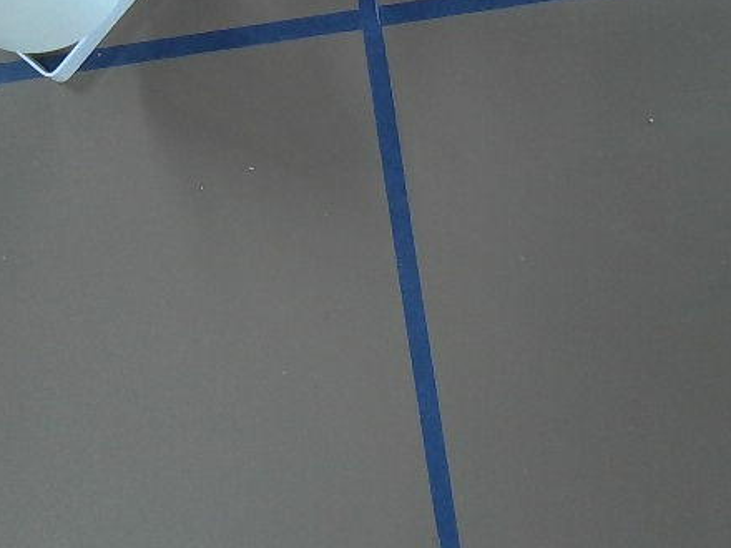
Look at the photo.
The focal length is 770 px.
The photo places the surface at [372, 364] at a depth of 37.4 centimeters.
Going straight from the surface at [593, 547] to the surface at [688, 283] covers 13.4 centimeters.
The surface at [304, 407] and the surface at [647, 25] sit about 24.6 centimeters from each other.
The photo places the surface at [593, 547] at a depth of 37.7 centimeters.
